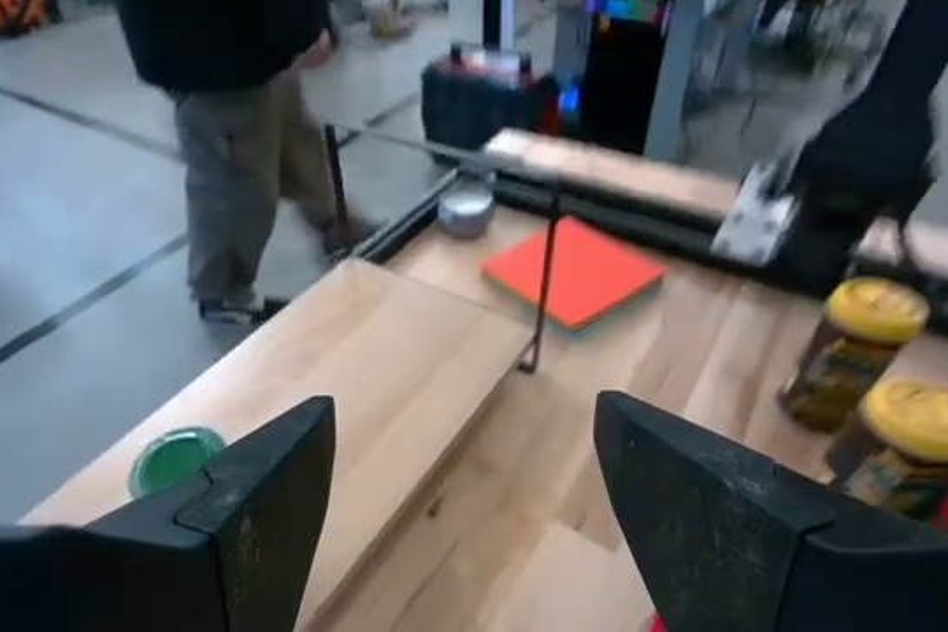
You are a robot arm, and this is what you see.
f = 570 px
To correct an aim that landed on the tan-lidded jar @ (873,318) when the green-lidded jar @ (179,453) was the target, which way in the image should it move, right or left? left
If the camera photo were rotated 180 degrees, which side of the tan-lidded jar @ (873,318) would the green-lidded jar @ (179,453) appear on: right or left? right
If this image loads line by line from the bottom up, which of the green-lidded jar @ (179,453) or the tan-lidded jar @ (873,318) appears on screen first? the green-lidded jar
